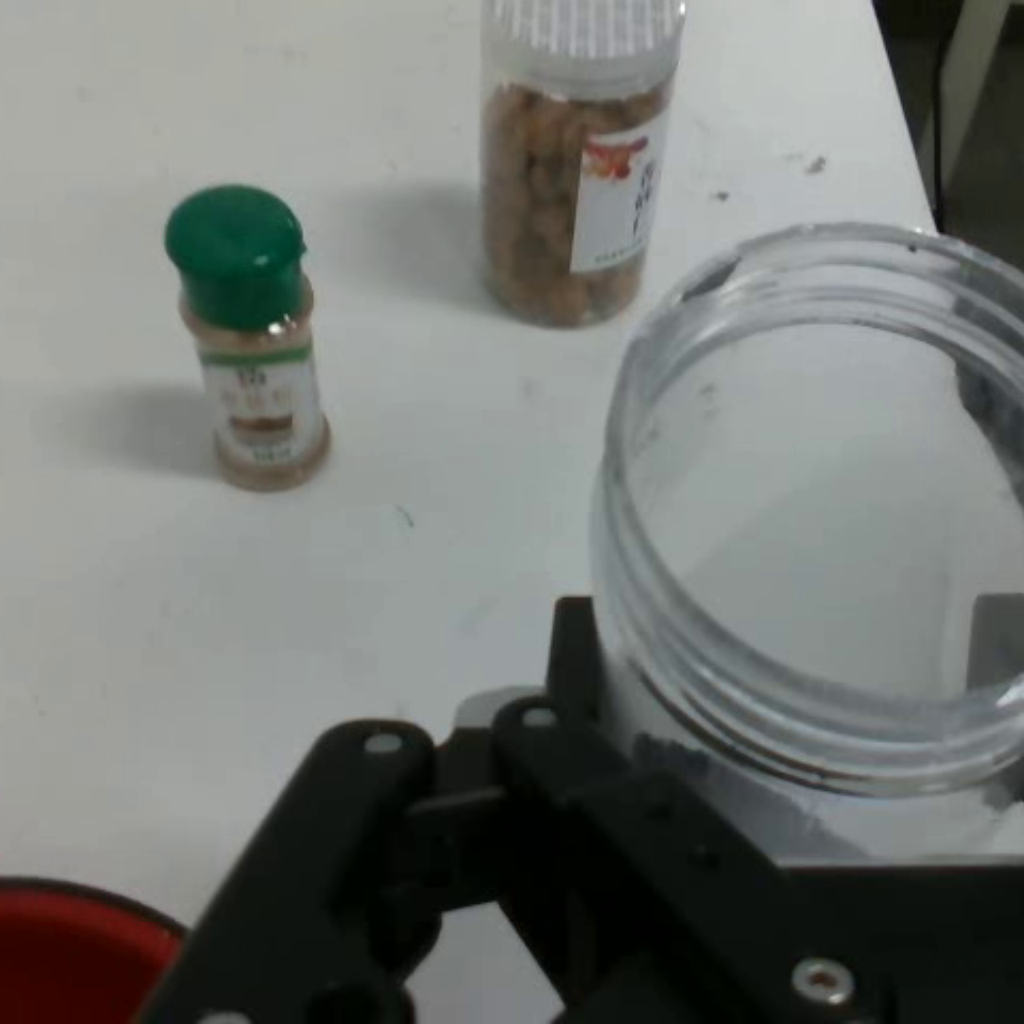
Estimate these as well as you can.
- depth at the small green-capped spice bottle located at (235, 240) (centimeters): 35
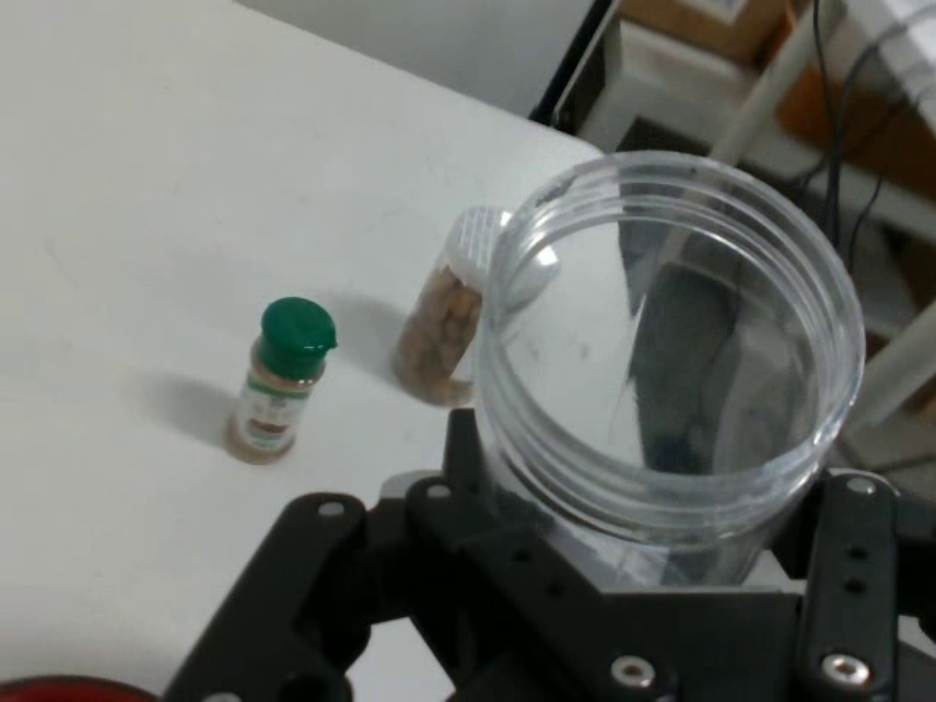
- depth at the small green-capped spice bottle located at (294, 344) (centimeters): 42
